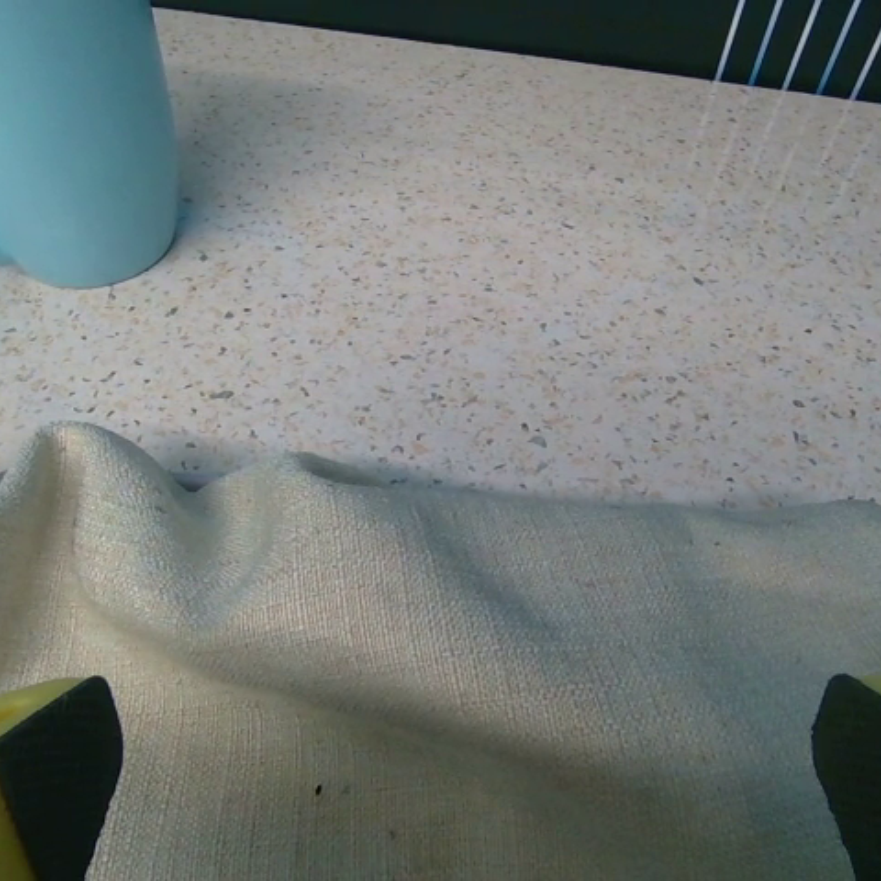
Pushing the light-blue mug leftward: does that bring it nearer the image centre?
no
If the light-blue mug slid sideways at a constant speed, which way, left or right, would get it out of the photo later?
right
